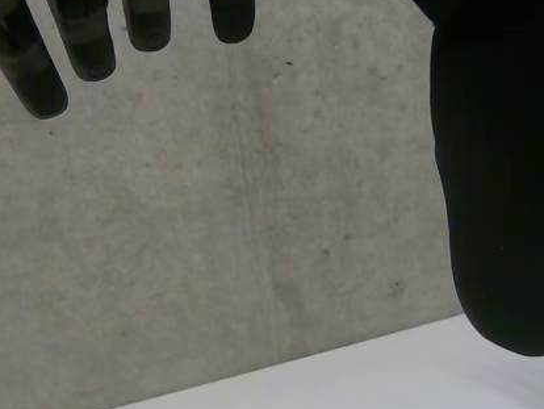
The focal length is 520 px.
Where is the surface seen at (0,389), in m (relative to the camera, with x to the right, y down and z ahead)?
(-0.352, 0.240, 0.638)

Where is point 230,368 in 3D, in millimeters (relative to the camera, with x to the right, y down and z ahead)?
(-60, 239, 735)

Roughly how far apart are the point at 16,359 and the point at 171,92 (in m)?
0.401

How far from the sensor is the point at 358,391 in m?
0.664

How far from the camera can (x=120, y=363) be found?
684 mm

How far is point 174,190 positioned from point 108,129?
0.113 meters

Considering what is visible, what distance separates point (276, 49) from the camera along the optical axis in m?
0.718

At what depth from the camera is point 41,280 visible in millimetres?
643

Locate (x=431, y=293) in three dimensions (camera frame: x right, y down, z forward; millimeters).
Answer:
(258, 145, 836)

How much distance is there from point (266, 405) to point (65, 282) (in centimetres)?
30.6

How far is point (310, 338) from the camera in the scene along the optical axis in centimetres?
77.3

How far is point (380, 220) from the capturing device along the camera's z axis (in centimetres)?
79.4

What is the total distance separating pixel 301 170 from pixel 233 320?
0.774 ft

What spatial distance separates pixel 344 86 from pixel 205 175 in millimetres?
239

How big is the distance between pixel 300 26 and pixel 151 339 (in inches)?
18.75

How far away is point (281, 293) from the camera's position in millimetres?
752

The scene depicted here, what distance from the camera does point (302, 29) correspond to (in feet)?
2.386

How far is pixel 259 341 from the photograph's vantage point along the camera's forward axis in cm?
74.7
